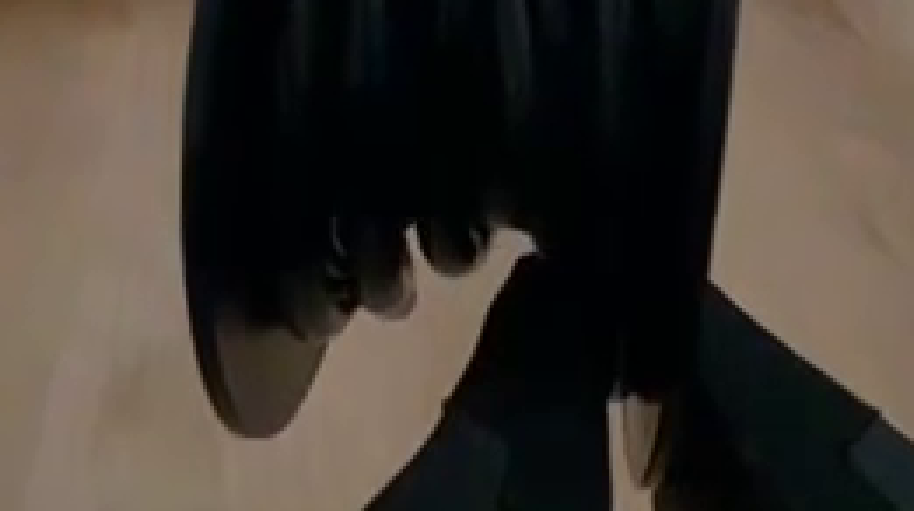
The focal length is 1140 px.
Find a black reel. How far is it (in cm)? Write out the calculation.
Location: (467, 26)
Edges: (192, 35), (726, 85)
Span in the image = sqrt((726 - 192)^2 + (85 - 35)^2) = 536 px
Real span: about 4.2 cm
Distance = focal length * real span / span in the image = 1140 * 4.2 / 536 = 8.9 cm
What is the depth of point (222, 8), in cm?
8.9
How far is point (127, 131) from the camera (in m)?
0.367
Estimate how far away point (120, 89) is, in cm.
38.3
